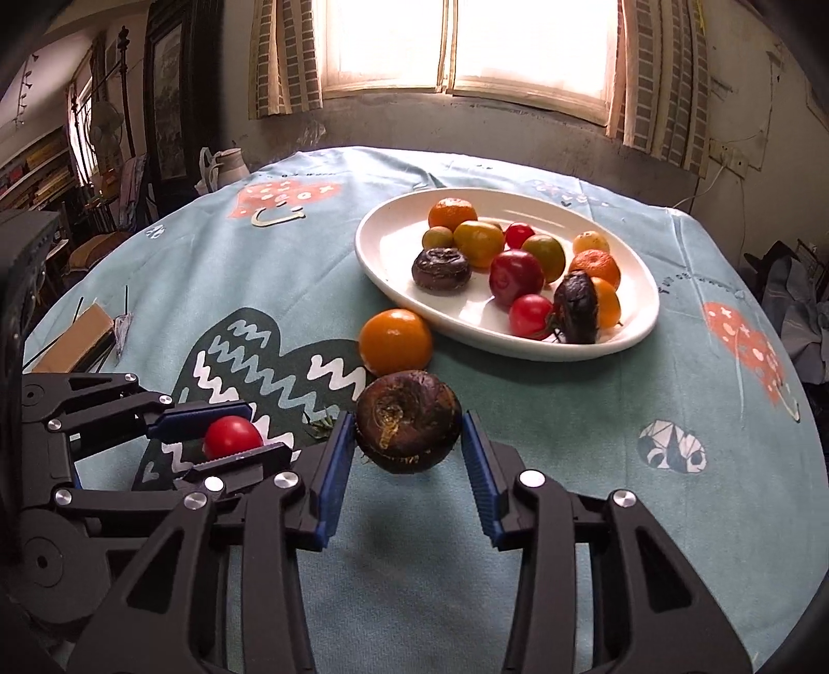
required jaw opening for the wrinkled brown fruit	0.040 meters
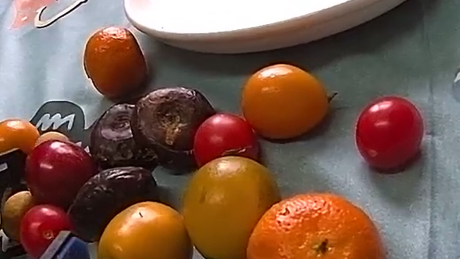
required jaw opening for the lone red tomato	0.028 meters
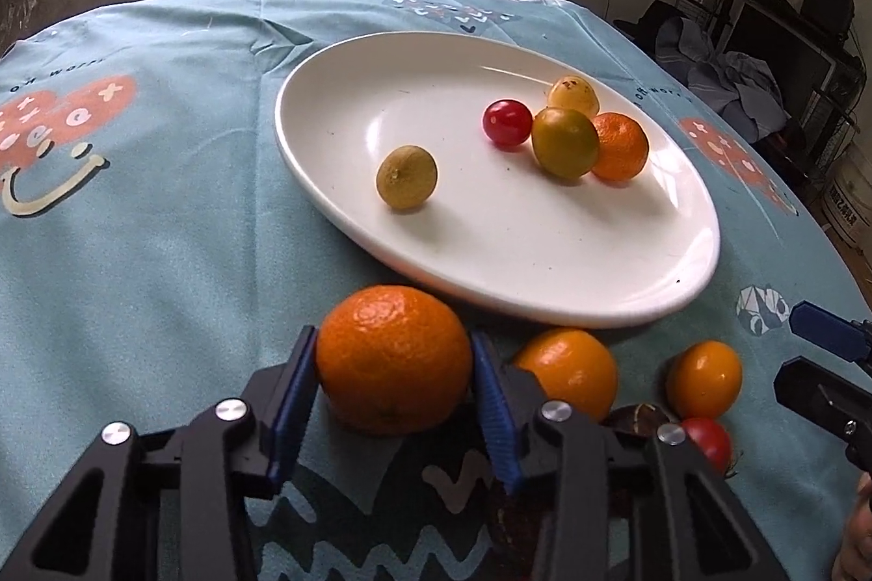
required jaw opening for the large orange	0.044 meters
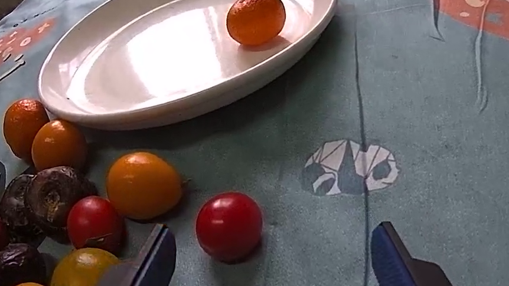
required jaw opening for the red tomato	0.029 meters
